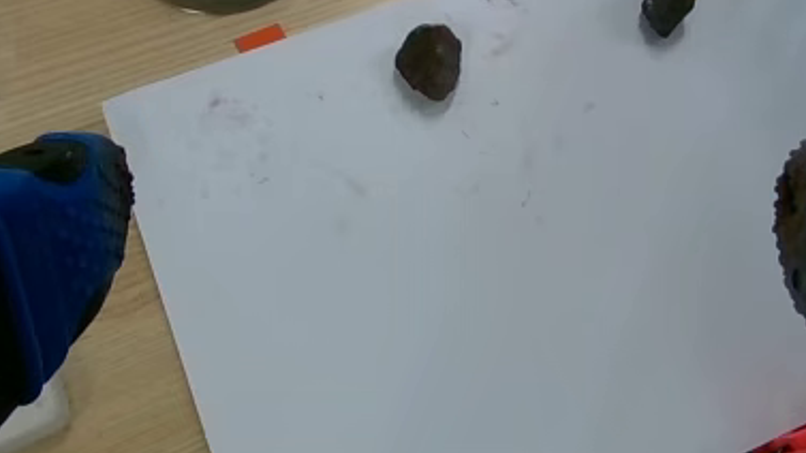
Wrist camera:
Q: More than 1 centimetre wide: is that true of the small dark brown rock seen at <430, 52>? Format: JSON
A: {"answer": true}
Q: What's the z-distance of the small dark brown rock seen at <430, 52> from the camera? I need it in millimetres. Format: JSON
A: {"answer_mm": 319}
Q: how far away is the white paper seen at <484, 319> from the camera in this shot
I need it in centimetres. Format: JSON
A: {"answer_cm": 29.7}
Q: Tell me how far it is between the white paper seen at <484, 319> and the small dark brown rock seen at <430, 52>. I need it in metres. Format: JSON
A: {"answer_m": 0.102}
